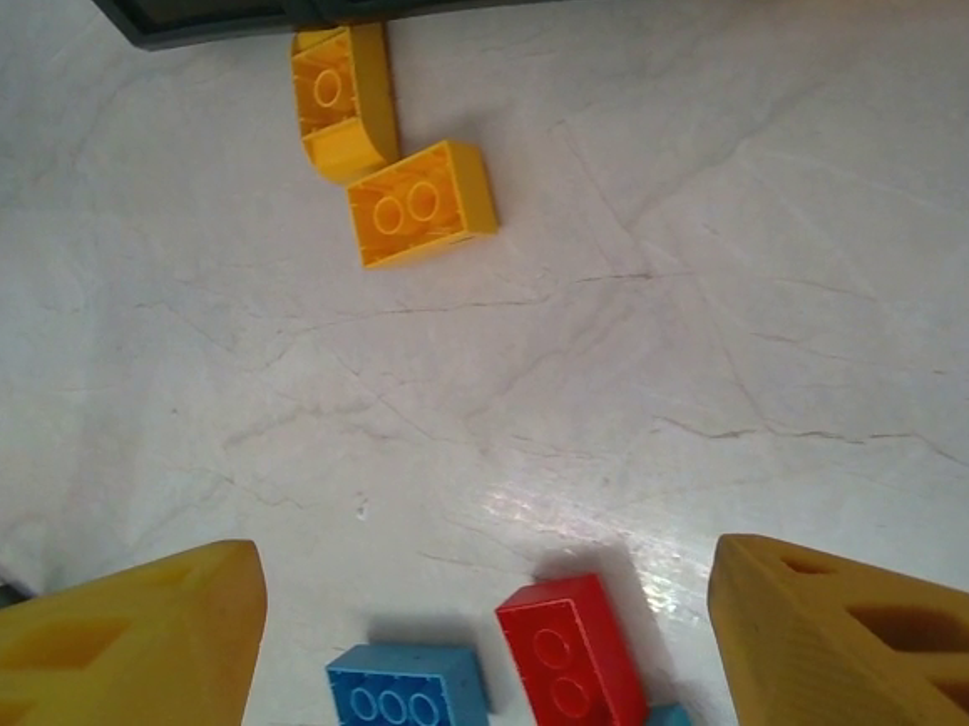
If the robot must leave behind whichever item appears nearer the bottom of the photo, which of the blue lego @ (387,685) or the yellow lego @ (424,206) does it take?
the yellow lego

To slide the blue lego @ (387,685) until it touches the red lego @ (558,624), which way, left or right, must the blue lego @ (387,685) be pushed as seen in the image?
right

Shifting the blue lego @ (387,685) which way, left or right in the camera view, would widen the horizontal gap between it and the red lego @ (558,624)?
left

